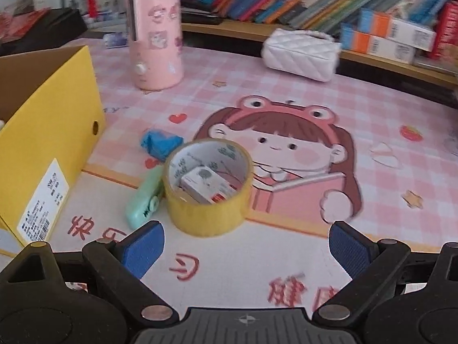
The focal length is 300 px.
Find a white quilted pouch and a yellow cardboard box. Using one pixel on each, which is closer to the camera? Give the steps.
White quilted pouch: pixel (306, 53), depth ≈ 45.7 cm
Yellow cardboard box: pixel (12, 188), depth ≈ 18.7 cm
Depths: 18.7 < 45.7
Closer: yellow cardboard box
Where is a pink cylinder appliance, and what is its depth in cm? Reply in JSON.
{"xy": [151, 2], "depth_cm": 36.1}
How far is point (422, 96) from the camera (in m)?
0.505
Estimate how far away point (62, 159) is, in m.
0.267
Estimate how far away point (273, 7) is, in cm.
57.4
